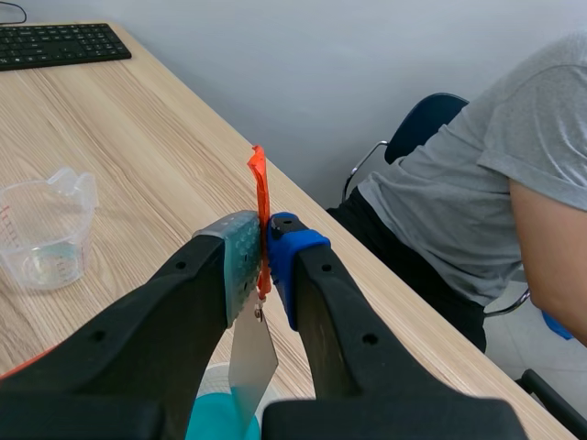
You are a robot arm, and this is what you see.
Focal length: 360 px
Compared with point (x=136, y=247), is point (x=186, y=379) closer to the camera?
A: Yes
B: No
=> A: Yes
Compared with point (x=284, y=264), is point (x=25, y=72) closer to the camera?
A: No
B: Yes
=> A: No
Compared with point (x=190, y=34), is point (x=49, y=59) closer to the camera?
A: No
B: Yes
=> B: Yes
depth from camera for point (x=517, y=283)
A: 295.8 cm
B: 559.4 cm
C: 1058.0 cm
D: 156.4 cm
=> D: 156.4 cm
Compute the norm of the vector from point (x=49, y=59) to point (x=25, y=72).
A: 4.8 cm
B: 9.2 cm
C: 17.9 cm
=> A: 4.8 cm
Q: distance between point (x=284, y=264) and point (x=190, y=34)?
A: 135.3 cm
B: 213.3 cm
C: 85.9 cm
=> C: 85.9 cm
How far apart, point to point, are point (x=517, y=283) and point (x=136, y=247)?
A: 265.1 cm
B: 163.5 cm
=> B: 163.5 cm
